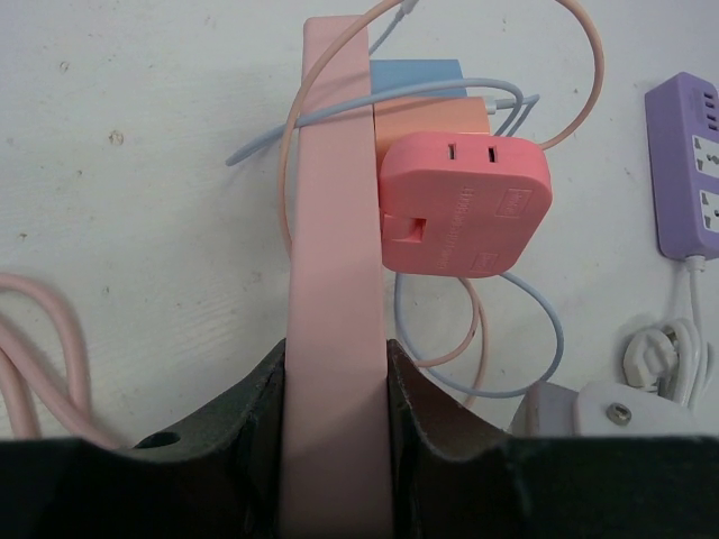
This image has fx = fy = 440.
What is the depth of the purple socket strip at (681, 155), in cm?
37.7
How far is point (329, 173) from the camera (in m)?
0.14
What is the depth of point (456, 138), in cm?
13.6
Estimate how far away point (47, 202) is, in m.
0.22
